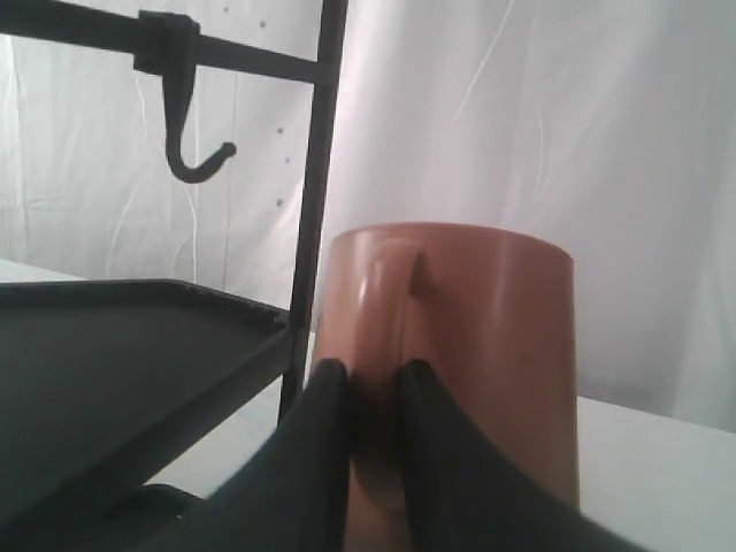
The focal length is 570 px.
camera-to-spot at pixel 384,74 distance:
771 mm.
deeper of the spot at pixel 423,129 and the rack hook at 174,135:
The spot at pixel 423,129.
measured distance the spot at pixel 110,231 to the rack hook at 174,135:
786 mm.
